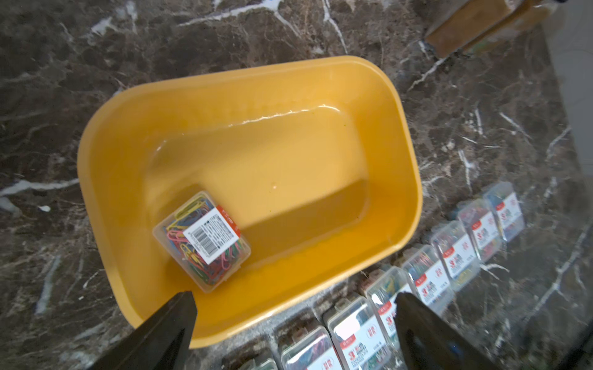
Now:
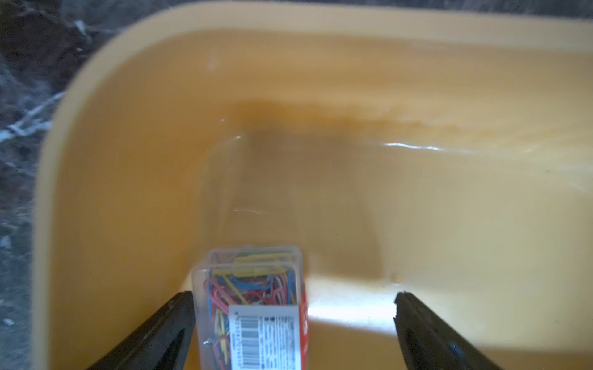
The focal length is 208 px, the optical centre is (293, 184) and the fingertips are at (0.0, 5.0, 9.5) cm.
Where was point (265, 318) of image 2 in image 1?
[204, 224]
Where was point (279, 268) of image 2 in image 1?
[200, 203]
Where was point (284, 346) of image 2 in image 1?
[221, 229]
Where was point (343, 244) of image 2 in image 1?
[240, 180]
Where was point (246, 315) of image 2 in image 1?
[194, 230]
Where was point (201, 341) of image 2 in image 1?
[180, 261]
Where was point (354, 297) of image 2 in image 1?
[256, 204]
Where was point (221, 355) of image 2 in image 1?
[195, 262]
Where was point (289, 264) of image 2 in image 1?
[203, 197]
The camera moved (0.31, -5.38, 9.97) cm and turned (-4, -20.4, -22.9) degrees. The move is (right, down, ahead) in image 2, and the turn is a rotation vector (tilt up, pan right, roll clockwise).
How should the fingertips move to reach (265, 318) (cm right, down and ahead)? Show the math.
Match in image 1: (204, 224)
Lens distortion: small
With the camera's turn undone = (204, 224) rotated by (4, 20.4, 22.9) degrees = (277, 186)
Shift in y = 186 - 318 = -132 px
Pixels from centre = 186 - 184 = 2 px
Depth = (focal length * move down - pixels from centre * move ahead) / shift = (208 * (-5.38) - 2 * 9.97) / (-132) = (-1119.04 - 19.94) / (-132) = -1138.98 / (-132) = 8.6 cm
Right of the camera ≈ -1.2 cm
Down from the camera ≈ 5.2 cm
From the fingertips = (right, down, depth) - fingertips = (-1.2, 5.2, 8.6) - (0.0, 5.0, 9.5) = (-1.2, 0.2, -0.9) cm
Is that point where the fingertips would close? yes
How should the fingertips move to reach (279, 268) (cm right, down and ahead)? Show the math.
Match in image 1: (200, 203)
Lens distortion: small
With the camera's turn undone = (200, 203) rotated by (4, 20.4, 22.9) degrees = (281, 167)
Shift in y = 167 - 268 = -101 px
Pixels from centre = 167 - 184 = -17 px
Depth = (focal length * move down - pixels from centre * move ahead) / shift = (208 * (-5.38) - (-17) * 9.97) / (-101) = (-1119.04 - (-169.49)) / (-101) = -949.55 / (-101) = 9.4 cm
Right of the camera ≈ -0.7 cm
Down from the camera ≈ 3.6 cm
From the fingertips = (right, down, depth) - fingertips = (-0.7, 3.6, 9.4) - (0.0, 5.0, 9.5) = (-0.7, -1.4, -0.1) cm
Is that point where the fingertips would close? maybe
